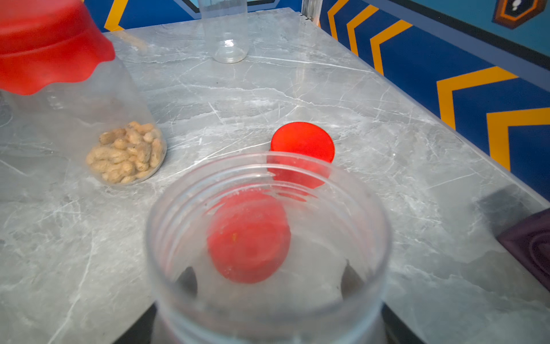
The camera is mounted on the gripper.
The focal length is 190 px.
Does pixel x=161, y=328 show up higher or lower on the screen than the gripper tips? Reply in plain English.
Pixel x=161, y=328 is lower in the picture.
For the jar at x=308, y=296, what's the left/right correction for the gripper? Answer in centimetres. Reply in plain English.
The left-right offset of the jar at x=308, y=296 with respect to the end effector is 2.9 centimetres to the right.
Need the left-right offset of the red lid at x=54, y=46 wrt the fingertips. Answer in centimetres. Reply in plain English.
The sideways correction needed to align the end effector with the red lid at x=54, y=46 is 12.1 centimetres to the left.
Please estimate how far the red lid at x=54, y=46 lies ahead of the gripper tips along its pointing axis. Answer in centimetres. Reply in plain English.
Along the tool axis, the red lid at x=54, y=46 sits beyond the tool tip by 6.1 centimetres.
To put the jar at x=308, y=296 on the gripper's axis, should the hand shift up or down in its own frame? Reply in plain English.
In the end effector's frame, the vertical direction toward the jar at x=308, y=296 is down.
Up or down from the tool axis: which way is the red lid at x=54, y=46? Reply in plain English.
For pointing at the red lid at x=54, y=46, the required vertical shift in gripper coordinates is up.
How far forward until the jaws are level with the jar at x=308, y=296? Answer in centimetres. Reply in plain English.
Along where the gripper points, the separation between its tips and the jar at x=308, y=296 is 2.7 centimetres.
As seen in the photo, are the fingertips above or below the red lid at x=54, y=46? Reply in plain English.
In the photo, the fingertips are below the red lid at x=54, y=46.
